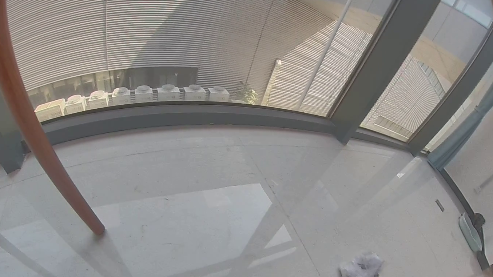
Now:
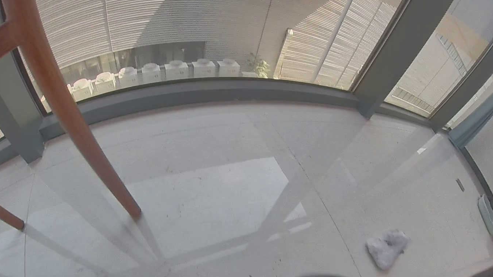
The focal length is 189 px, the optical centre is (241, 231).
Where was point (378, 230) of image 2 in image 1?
[352, 253]
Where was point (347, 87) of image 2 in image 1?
[325, 114]
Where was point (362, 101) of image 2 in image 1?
[339, 127]
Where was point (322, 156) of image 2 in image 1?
[296, 180]
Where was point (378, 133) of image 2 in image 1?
[356, 158]
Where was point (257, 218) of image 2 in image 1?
[222, 242]
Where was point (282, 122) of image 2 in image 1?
[257, 147]
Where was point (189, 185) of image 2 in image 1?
[155, 206]
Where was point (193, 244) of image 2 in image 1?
[153, 266]
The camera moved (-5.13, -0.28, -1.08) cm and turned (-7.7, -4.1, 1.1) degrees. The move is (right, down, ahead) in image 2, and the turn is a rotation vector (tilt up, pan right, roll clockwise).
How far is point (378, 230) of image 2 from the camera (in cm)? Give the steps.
Match in image 1: (352, 253)
Lens distortion: too large to triangulate
Estimated depth ≈ 51.3 cm
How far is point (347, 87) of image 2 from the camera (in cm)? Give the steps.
Match in image 1: (325, 114)
Lens distortion: too large to triangulate
Estimated depth ≈ 77.4 cm
